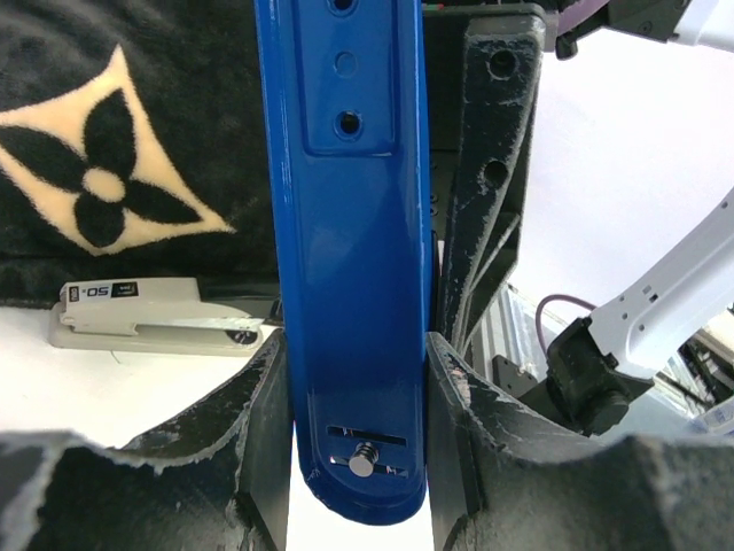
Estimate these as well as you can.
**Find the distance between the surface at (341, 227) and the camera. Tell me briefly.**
About 4.6 inches.

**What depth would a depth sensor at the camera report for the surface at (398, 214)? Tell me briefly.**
Close to 4.5 inches.

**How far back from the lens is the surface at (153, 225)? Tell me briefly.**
That's 13.1 inches.

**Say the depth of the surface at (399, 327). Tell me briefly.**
Estimated at 4.8 inches.

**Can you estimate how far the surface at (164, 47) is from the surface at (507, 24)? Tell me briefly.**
About 9.9 inches, straight-line.

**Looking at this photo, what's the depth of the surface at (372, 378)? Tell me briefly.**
Roughly 5.1 inches.

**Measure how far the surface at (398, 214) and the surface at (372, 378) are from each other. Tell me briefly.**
Straight line: 1.7 inches.

